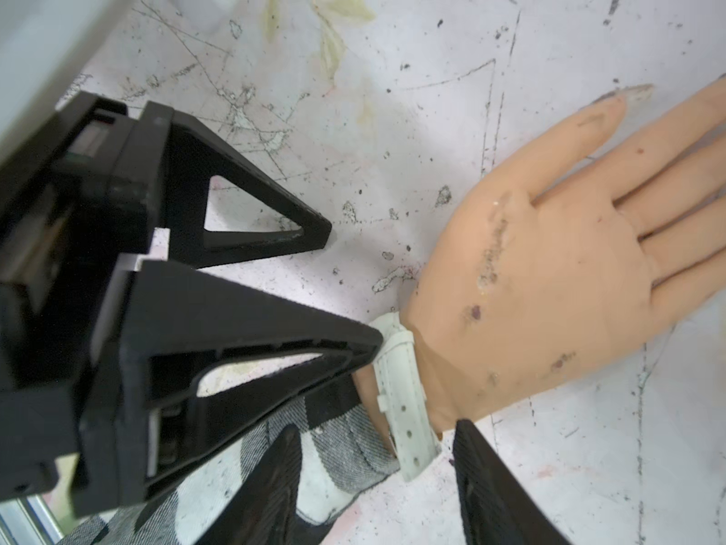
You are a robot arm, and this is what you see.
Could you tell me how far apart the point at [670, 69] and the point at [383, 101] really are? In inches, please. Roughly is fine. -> Straight line: 5 inches.
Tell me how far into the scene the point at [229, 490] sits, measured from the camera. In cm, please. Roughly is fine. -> 12 centimetres.
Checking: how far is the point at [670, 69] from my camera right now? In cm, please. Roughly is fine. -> The camera is 13 centimetres from the point at [670, 69].
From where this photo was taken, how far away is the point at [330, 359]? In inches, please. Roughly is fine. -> It's 4 inches away.
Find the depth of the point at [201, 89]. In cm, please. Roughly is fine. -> Its depth is about 19 centimetres.
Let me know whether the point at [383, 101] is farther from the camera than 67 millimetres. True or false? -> True.
